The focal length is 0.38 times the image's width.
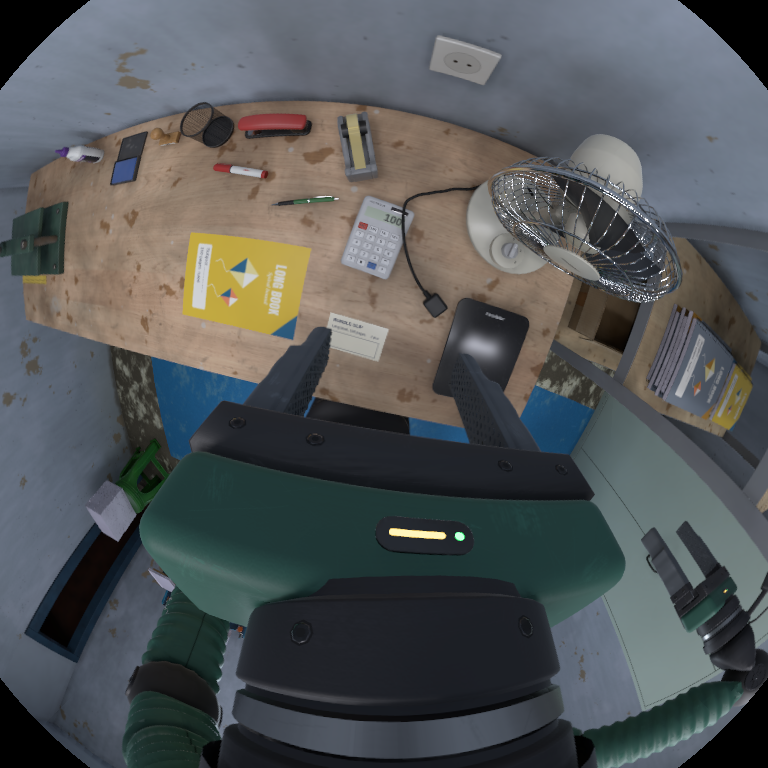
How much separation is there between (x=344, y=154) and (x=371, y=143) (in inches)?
2.13

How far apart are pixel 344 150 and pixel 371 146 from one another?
0.164ft

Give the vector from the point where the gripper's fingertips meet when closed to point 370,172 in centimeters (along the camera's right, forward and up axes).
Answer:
(-2.9, 23.5, 35.5)

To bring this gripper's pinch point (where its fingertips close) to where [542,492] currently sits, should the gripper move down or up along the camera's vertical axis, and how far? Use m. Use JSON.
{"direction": "down", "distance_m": 0.045}

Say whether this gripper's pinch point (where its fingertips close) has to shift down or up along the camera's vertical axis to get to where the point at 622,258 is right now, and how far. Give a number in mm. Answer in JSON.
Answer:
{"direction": "up", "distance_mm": 142}

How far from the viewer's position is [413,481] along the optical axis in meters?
0.062

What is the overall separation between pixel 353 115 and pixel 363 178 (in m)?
0.130

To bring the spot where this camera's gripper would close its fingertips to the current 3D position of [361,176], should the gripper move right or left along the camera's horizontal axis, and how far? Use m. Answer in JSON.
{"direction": "left", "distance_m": 0.046}

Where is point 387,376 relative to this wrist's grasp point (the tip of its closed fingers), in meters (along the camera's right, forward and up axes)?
(0.002, 0.454, -0.001)

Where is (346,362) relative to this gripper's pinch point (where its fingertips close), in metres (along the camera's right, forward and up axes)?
(-0.087, 0.442, 0.029)

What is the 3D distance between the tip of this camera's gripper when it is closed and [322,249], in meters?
0.442

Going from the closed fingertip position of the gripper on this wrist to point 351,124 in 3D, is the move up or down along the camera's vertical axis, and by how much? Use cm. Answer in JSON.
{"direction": "up", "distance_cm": 43.3}

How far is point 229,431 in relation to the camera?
64 mm

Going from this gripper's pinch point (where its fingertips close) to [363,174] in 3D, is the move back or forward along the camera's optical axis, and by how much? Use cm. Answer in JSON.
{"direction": "forward", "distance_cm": 24.1}

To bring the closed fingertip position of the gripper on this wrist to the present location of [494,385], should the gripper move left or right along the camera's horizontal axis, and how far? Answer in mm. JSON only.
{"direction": "right", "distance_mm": 52}

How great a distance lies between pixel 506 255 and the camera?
475 mm

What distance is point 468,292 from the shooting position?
1.828ft

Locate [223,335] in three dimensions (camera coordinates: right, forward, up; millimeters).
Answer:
(-374, 603, 113)

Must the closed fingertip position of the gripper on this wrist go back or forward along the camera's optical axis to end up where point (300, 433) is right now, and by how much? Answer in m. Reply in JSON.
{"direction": "back", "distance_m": 0.116}

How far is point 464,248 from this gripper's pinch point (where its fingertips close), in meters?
0.446
